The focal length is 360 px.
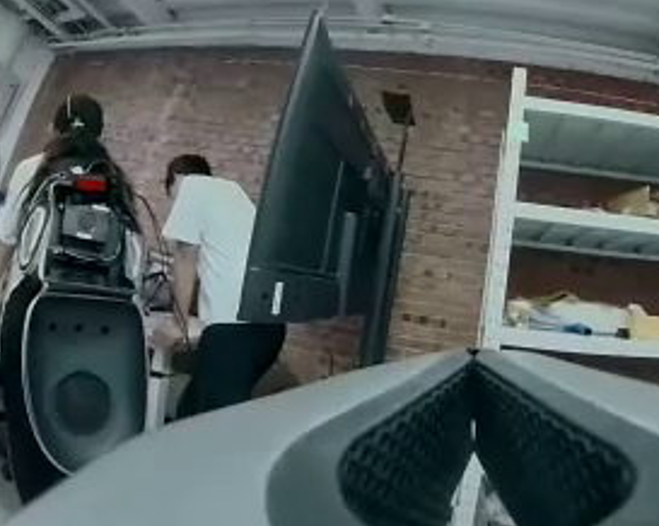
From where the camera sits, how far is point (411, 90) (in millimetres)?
1926

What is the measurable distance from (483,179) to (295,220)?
1.28 meters

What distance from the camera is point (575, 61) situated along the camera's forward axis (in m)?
1.52

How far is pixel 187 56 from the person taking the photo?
8.594 ft

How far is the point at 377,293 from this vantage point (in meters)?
1.17

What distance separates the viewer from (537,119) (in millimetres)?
1168

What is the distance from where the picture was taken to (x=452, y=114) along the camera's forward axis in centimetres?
182.4

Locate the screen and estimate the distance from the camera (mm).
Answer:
(327, 184), 954 mm

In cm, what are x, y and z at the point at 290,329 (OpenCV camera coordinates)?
(-20.6, 34.8, 204.1)

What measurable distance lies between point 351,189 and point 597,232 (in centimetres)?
91.6

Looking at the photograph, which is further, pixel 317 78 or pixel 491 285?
pixel 491 285

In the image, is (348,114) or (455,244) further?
(455,244)

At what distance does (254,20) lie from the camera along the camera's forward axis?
2.34 m

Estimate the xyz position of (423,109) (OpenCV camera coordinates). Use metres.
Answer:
(0.496, -0.859, 1.887)

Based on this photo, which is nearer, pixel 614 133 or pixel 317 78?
pixel 317 78

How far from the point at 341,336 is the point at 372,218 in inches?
34.28

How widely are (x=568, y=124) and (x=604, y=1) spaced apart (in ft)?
3.62

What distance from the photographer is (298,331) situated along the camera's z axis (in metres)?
2.03
